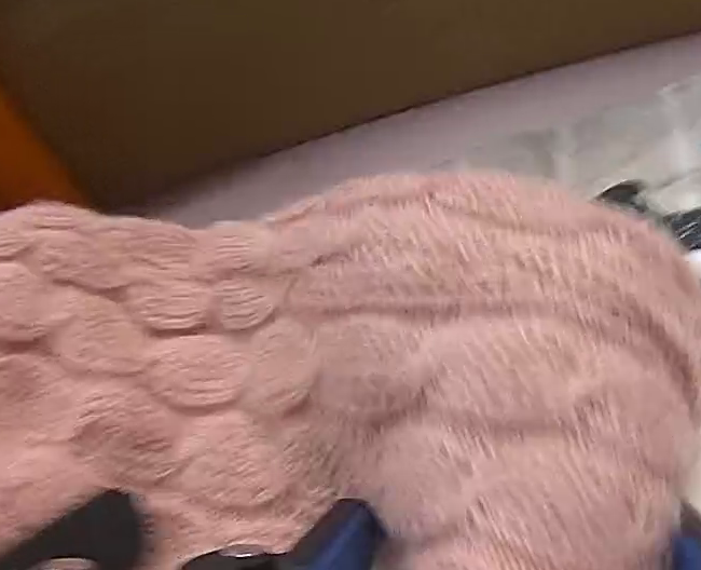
depth at the spot at pixel [85, 164] = 16.4 inches.
the spot at pixel [672, 76] camera range = 12.7 inches.
distance the spot at pixel [184, 132] to the spot at pixel [18, 17] = 4.1 inches.
viewer distance to the spot at pixel [184, 132] = 15.7 inches.
camera range to the spot at pixel [192, 399] = 7.3 inches.
front-most of the spot at pixel [156, 171], the spot at pixel [533, 52] = The spot at pixel [533, 52].
distance between the spot at pixel [156, 171] and the spot at pixel [85, 164] = 1.6 inches.
